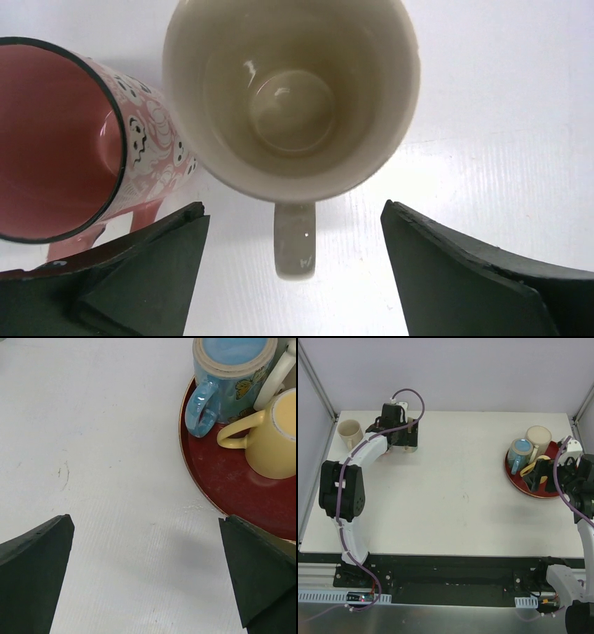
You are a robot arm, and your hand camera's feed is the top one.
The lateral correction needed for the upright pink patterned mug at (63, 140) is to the left.
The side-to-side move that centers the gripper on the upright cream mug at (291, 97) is 0.4cm to the left.
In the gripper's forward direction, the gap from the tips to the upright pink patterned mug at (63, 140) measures 5.8cm.
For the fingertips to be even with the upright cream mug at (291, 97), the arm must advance 11.6cm.
